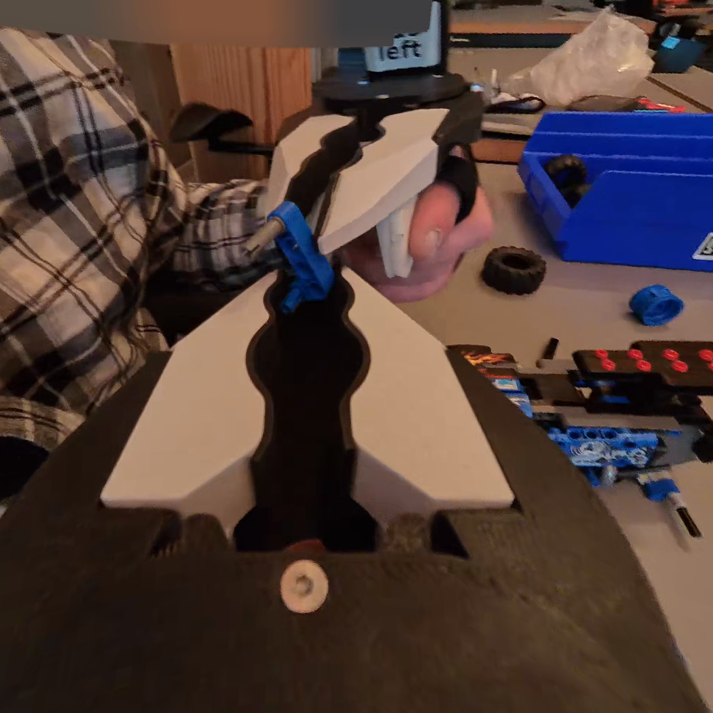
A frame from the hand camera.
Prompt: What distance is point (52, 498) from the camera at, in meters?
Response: 0.060 meters

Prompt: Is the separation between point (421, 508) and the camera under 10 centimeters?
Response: Yes

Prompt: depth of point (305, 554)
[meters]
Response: 0.056 meters

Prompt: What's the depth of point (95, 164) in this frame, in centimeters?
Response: 18.7 centimeters

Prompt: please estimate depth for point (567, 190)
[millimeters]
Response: 535 millimeters

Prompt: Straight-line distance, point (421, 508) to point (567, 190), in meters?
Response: 0.588 meters

